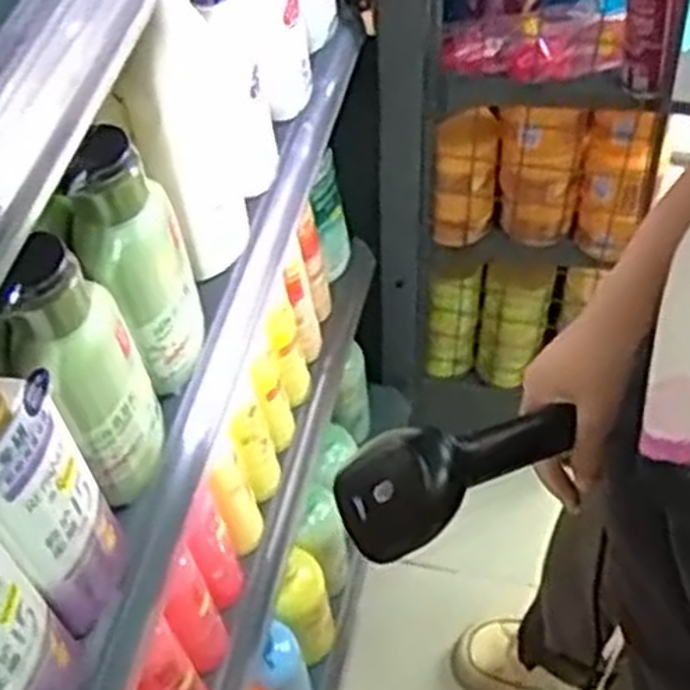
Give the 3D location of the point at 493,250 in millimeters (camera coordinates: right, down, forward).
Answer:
(189, -120, 1263)

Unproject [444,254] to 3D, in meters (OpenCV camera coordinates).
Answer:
(0.125, -0.114, 1.248)

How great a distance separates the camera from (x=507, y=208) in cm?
119.0

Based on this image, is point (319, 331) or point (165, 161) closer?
point (165, 161)

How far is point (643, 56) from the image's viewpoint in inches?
38.32

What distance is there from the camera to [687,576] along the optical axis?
0.392 metres

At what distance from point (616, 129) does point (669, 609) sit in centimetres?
73.7

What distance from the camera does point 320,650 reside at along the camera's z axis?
1178mm

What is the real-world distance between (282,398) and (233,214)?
0.280 meters

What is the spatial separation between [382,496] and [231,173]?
0.341 m

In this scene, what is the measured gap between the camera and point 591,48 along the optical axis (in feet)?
3.269

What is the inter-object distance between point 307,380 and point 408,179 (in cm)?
26.1

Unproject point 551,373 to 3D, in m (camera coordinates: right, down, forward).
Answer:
(0.119, 0.017, 0.573)

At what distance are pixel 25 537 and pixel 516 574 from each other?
952mm

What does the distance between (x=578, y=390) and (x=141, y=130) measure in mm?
333

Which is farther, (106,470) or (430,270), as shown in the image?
(430,270)

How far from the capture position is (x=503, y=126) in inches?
42.44

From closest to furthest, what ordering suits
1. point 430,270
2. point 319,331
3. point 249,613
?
point 249,613, point 319,331, point 430,270

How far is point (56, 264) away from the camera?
0.502 m

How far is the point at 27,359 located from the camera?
518 mm

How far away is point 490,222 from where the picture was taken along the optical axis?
1.211 meters

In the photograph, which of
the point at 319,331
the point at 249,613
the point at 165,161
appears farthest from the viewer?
the point at 319,331

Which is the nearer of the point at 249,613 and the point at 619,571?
the point at 619,571
